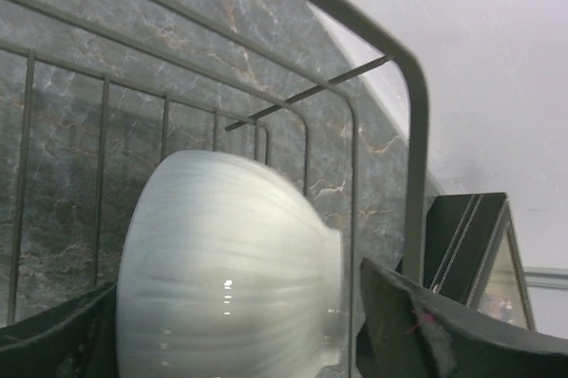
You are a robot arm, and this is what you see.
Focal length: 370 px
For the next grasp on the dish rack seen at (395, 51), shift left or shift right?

right

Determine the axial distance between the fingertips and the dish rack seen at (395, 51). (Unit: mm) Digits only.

78

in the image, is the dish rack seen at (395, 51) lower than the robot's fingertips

no

